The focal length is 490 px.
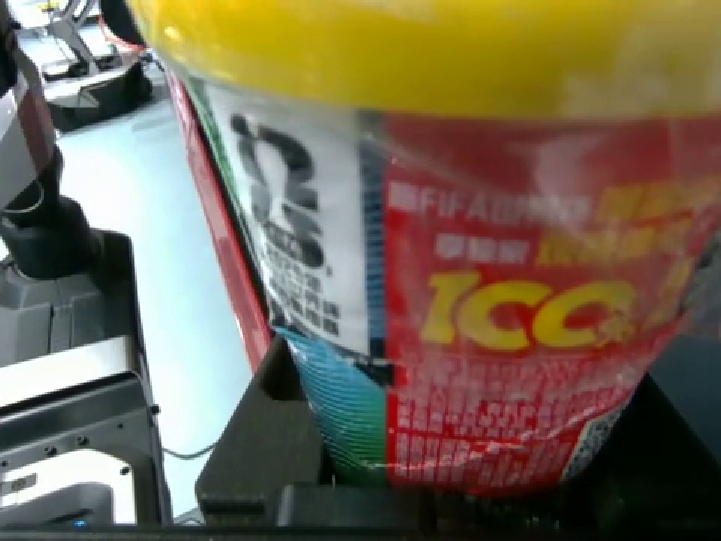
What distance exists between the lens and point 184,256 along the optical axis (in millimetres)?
1834

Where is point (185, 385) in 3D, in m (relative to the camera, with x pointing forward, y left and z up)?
(1.438, 0.496, -0.329)

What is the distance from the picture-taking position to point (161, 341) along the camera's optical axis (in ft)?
5.144

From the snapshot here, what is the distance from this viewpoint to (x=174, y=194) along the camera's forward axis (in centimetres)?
212.4

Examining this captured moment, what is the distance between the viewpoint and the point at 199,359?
1.492 metres

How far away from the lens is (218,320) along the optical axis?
1581 mm

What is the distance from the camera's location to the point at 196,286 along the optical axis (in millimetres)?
1709

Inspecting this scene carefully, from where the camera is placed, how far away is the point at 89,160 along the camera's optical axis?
8.111ft

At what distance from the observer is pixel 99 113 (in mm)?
2717

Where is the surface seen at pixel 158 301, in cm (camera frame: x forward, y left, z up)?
(169.8, 67.5, -10.4)

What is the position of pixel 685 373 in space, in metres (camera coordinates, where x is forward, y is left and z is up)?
(0.272, -0.190, -0.060)

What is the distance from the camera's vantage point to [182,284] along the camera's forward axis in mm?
1728
